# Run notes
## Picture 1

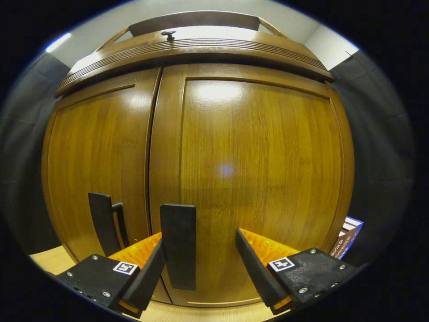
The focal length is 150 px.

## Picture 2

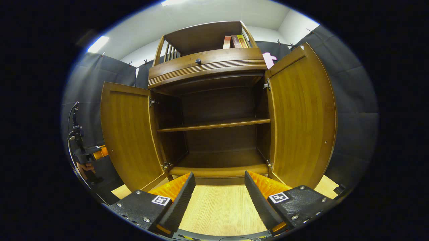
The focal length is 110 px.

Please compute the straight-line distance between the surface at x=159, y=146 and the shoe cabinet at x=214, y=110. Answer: I get 19.2 inches.
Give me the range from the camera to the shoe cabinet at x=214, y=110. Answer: 31.7 inches, roughly.
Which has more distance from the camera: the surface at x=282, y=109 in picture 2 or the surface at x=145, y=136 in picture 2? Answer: The surface at x=145, y=136 in picture 2 is farther.
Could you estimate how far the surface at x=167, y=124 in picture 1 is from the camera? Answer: It's roughly 5.6 inches from the lens.
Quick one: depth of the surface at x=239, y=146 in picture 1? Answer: 5.7 inches from the camera.
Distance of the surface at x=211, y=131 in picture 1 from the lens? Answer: About 5.7 inches.
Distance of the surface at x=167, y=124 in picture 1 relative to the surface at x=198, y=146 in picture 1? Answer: It's about 1.7 inches.
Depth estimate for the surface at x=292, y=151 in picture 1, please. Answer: Close to 5.7 inches.
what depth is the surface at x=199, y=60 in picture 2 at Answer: It's about 14.9 inches away.
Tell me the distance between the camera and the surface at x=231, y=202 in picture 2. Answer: It's about 14.0 inches away.
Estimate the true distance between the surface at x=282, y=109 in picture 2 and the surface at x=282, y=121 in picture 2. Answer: About 1.8 inches, straight-line.
